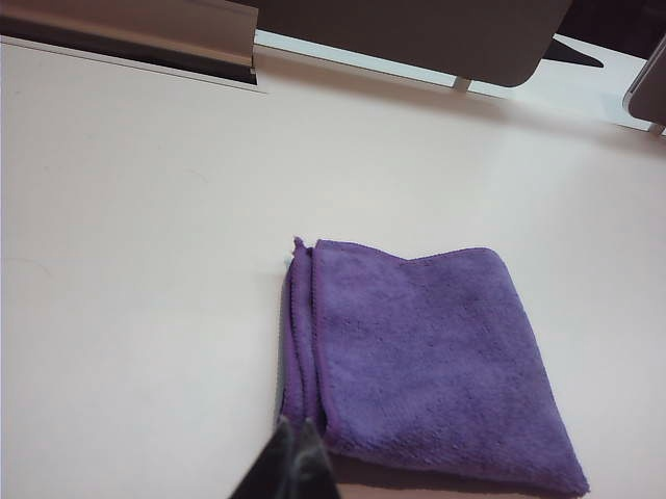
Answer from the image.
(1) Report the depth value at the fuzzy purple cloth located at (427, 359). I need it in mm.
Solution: 246 millimetres from the camera.
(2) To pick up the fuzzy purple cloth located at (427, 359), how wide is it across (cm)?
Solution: Probably around 14.2 centimetres.
